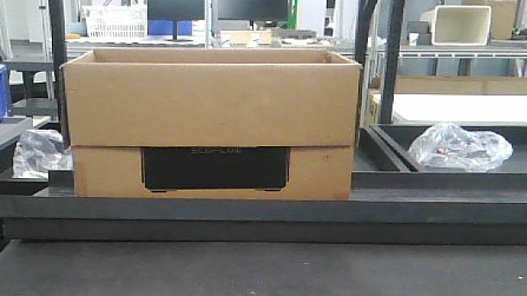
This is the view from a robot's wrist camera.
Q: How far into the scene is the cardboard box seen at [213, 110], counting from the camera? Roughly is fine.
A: 0.9 m
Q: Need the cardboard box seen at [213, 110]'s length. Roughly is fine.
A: 0.5 m
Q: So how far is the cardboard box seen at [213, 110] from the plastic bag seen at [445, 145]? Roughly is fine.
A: 1.0 m
